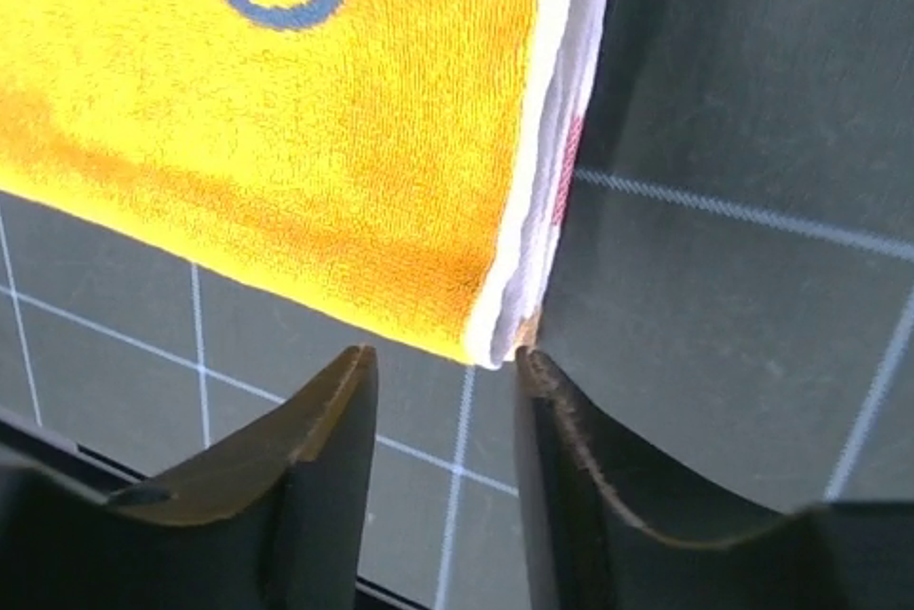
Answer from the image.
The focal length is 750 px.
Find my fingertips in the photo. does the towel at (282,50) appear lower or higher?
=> Higher
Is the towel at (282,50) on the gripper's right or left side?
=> Left
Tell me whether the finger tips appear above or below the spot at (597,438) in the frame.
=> Above
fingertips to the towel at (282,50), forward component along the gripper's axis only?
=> 8.4 cm
